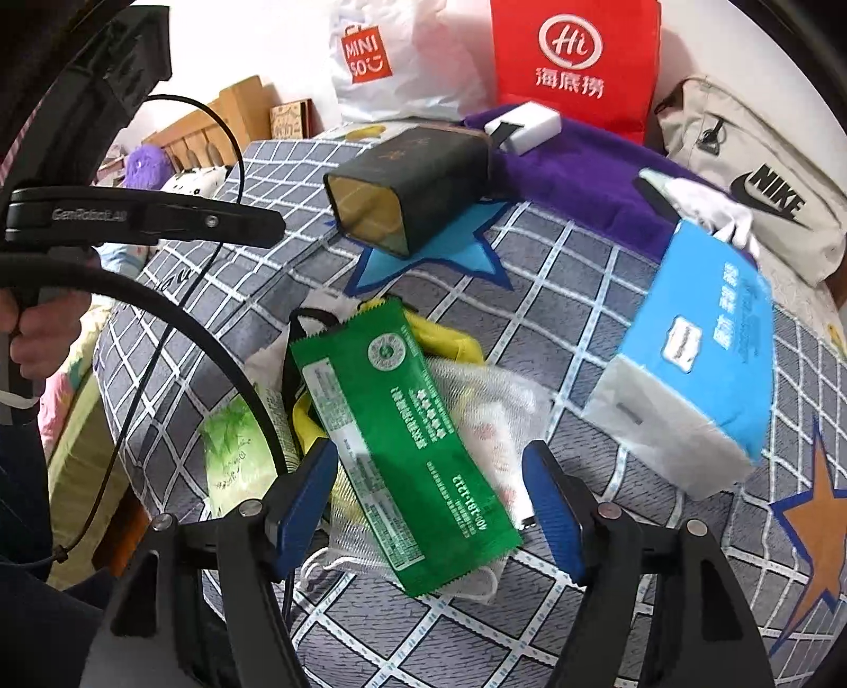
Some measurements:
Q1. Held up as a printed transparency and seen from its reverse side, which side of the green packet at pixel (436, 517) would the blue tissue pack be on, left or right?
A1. left

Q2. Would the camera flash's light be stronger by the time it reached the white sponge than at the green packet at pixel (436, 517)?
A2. no

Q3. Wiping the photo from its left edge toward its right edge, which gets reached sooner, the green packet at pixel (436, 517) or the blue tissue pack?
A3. the green packet

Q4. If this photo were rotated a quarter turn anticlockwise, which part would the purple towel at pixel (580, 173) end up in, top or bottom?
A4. top

